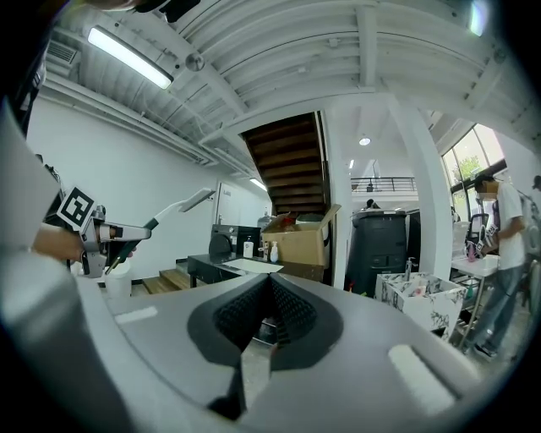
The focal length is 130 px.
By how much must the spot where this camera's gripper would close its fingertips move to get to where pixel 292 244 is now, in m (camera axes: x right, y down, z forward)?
(0.185, 0.217, 0.930)

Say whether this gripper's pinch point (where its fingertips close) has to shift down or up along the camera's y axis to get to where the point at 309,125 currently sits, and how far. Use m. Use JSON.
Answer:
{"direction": "up", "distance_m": 1.349}

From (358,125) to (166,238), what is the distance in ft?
22.14

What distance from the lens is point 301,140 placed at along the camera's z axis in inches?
73.35

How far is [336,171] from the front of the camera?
1.19 m

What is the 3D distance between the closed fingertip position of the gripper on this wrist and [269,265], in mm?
904

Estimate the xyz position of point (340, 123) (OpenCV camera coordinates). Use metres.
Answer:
(2.567, -3.337, 3.873)

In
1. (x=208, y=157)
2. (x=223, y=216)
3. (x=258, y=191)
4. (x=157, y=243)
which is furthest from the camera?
(x=258, y=191)

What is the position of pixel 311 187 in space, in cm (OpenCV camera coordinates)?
(83.6, -52.3, 258.4)

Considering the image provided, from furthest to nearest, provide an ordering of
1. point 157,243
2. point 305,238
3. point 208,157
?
1. point 208,157
2. point 157,243
3. point 305,238

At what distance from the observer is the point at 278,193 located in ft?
9.45

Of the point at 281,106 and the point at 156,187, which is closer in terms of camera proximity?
the point at 281,106

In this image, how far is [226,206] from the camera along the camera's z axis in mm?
3392

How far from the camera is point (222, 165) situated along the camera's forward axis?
3.25 m

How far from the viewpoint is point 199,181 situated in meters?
2.67

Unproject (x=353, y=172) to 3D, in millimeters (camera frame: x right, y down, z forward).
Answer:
(4188, -2049, 5715)

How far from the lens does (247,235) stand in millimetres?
1733

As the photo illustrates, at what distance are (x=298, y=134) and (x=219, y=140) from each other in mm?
1522

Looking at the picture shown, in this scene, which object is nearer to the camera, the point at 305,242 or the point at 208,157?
the point at 305,242

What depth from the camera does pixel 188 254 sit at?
93.67 inches

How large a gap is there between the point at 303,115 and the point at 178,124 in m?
2.17

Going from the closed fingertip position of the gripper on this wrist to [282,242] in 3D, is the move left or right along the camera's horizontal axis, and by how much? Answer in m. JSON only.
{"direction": "right", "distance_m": 0.103}

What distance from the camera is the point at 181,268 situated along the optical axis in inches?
76.05

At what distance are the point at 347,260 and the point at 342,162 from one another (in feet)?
3.61

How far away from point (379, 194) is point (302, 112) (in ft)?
19.04

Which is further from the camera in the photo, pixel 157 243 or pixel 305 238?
pixel 157 243

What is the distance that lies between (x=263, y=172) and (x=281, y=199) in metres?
0.82
